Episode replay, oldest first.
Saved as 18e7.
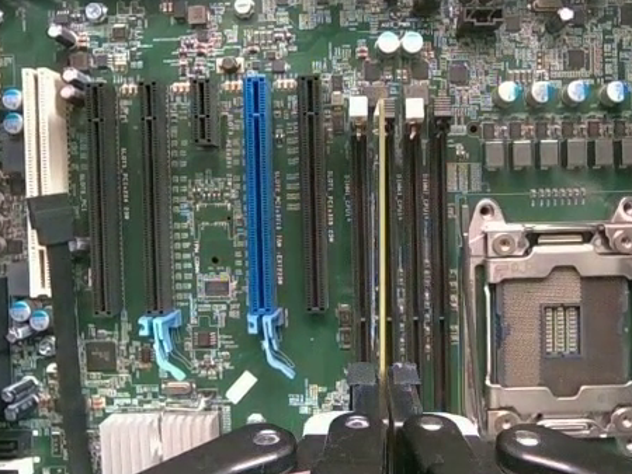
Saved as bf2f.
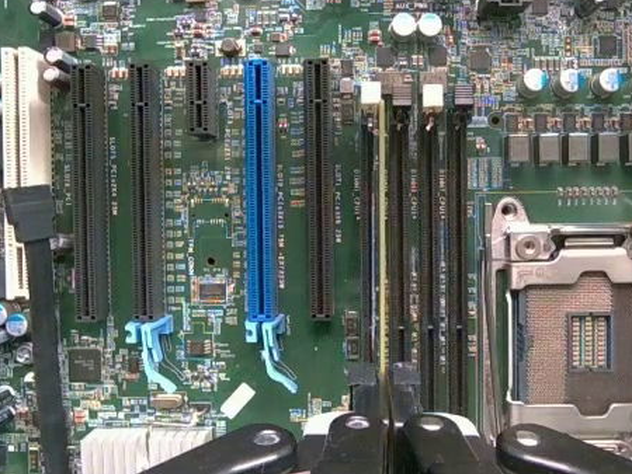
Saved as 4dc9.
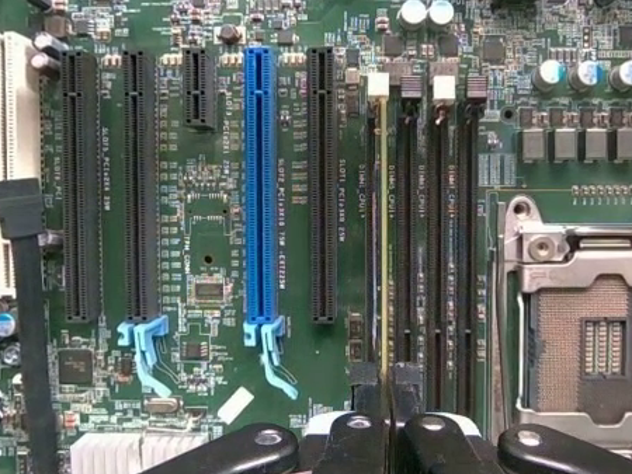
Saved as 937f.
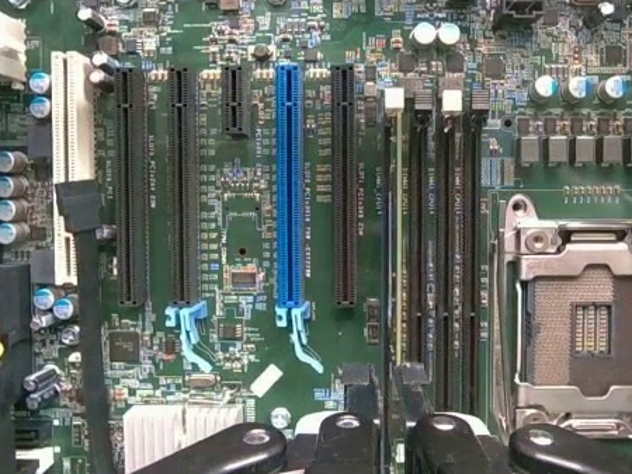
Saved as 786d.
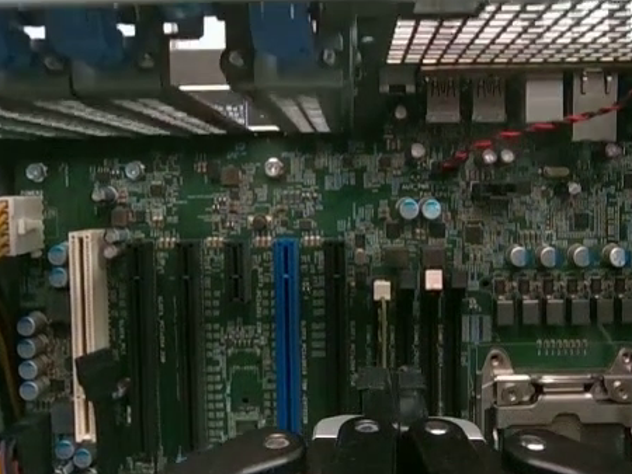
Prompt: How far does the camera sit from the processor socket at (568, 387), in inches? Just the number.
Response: 9.1

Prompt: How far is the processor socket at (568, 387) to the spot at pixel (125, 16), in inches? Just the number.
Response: 8.6

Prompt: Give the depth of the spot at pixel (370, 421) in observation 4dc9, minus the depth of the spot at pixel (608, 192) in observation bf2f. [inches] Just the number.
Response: -3.2

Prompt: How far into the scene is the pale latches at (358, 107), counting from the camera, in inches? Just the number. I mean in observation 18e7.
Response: 7.7

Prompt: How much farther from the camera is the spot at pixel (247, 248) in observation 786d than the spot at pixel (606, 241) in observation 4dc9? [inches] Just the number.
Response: 2.1

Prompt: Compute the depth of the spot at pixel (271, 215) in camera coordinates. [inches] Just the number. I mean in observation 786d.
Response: 9.4

